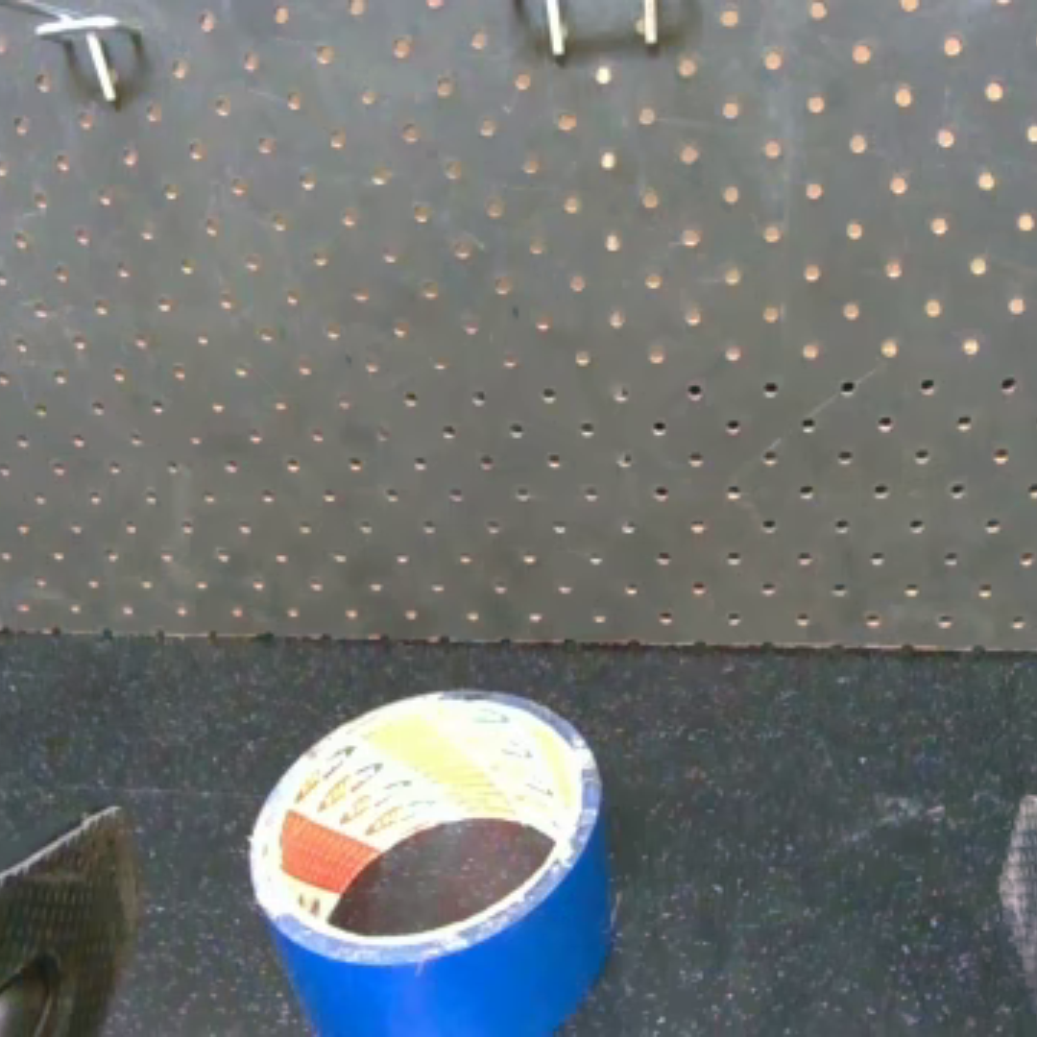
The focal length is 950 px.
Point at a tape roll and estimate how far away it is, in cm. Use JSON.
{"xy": [424, 845], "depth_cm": 29.0}
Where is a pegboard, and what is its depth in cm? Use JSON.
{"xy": [905, 321], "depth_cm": 30.2}
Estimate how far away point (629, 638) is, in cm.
37.1
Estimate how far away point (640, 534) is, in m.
0.35
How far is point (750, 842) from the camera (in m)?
0.28
